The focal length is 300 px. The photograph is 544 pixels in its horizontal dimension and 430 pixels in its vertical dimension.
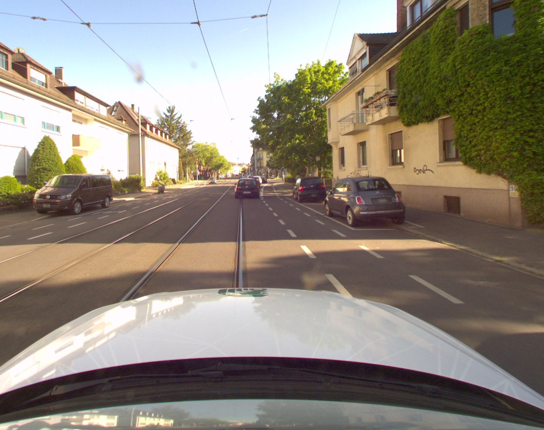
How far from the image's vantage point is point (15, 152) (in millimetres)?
15744

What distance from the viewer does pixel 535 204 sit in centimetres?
840

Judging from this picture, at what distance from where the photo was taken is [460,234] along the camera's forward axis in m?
8.24

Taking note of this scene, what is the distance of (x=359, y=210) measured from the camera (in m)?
9.24

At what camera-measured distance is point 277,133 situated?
25877mm

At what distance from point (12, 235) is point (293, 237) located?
340 inches

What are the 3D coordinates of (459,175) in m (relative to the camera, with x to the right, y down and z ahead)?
(6.05, -1.34, 10.54)

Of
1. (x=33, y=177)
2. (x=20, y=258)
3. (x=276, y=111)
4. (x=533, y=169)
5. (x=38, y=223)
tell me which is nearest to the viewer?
(x=20, y=258)

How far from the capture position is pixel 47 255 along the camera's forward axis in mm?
5798

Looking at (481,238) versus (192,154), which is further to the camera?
(192,154)

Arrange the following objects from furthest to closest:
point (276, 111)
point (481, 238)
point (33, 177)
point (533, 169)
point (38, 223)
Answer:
point (276, 111) → point (33, 177) → point (38, 223) → point (533, 169) → point (481, 238)

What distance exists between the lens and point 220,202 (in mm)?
17822

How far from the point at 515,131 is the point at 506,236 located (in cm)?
272

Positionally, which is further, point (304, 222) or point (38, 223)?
point (38, 223)

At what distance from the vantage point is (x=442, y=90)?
9526mm

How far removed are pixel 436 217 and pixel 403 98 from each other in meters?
4.91

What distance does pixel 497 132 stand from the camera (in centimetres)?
849

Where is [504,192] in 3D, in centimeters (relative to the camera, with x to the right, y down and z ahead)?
(620, -66, 890)

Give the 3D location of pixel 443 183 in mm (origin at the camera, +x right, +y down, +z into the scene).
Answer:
(5966, -1170, 11378)

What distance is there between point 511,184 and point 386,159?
22.5ft

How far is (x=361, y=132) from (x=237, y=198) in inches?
349

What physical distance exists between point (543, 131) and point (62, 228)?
1425cm

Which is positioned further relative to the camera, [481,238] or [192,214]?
[192,214]
